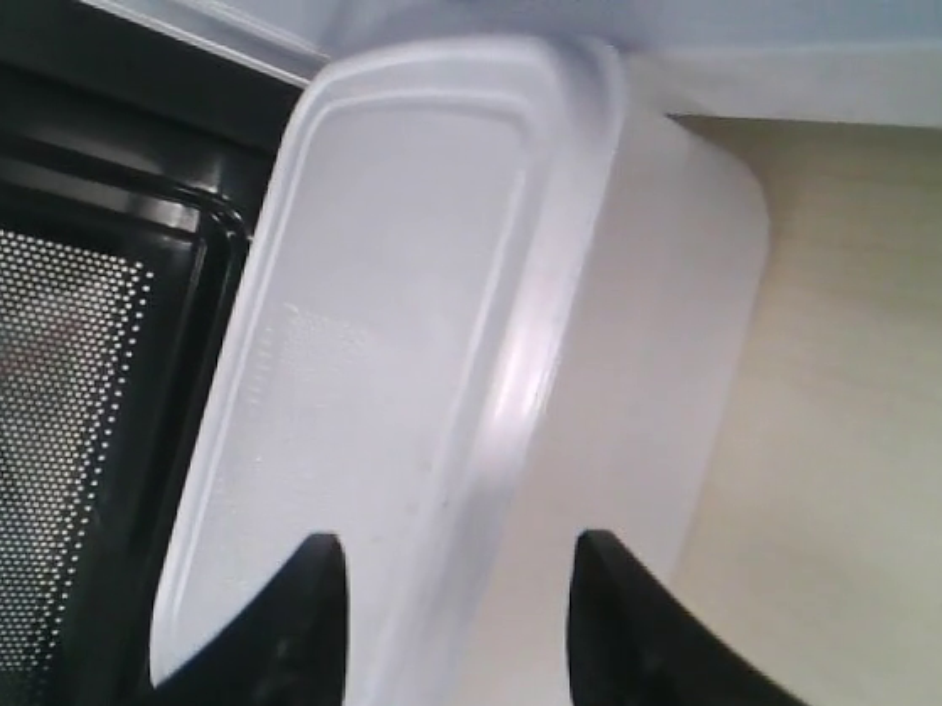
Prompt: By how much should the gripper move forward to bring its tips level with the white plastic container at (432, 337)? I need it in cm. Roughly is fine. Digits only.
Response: 6

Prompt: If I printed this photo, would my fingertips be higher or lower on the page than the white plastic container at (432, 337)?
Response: lower

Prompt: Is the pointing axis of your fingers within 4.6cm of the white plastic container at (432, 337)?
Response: yes

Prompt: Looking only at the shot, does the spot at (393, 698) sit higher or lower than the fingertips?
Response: lower

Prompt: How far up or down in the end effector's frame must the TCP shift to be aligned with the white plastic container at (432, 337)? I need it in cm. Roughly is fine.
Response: up: 2

